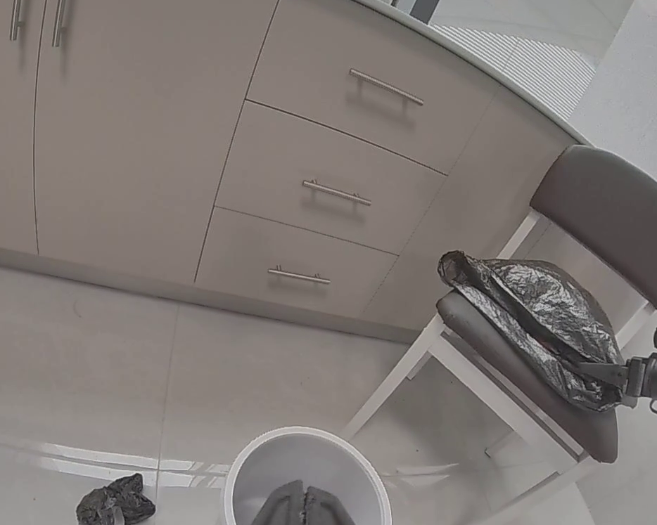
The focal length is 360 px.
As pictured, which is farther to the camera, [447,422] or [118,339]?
[447,422]

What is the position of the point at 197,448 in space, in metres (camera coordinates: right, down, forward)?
(-0.253, 0.360, 0.623)

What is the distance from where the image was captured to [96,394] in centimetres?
61.3

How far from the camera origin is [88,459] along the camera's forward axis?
50.8cm

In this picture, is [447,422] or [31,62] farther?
[447,422]

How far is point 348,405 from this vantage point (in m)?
0.879

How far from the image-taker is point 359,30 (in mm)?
571

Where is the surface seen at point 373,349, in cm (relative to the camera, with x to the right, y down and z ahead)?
(13.9, 26.5, 109.7)

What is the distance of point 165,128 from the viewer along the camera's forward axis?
1.985 feet

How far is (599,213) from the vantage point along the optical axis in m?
0.680

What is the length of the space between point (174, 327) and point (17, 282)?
427 mm

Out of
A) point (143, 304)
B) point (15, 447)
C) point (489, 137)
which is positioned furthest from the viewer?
point (143, 304)

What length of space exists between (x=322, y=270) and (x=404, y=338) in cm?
45.3

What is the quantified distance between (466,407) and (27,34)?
1403 millimetres

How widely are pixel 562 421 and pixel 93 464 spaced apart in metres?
0.772

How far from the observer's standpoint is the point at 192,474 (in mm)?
578

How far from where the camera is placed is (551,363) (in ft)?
1.519

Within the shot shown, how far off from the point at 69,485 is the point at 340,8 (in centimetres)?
92.3

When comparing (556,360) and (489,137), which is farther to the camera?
(489,137)

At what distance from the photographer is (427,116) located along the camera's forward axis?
2.252 feet

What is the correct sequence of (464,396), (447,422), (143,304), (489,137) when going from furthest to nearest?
(464,396) > (447,422) > (143,304) > (489,137)

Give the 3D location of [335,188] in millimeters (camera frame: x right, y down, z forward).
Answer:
(16, -154, 748)

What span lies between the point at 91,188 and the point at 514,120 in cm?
87.9
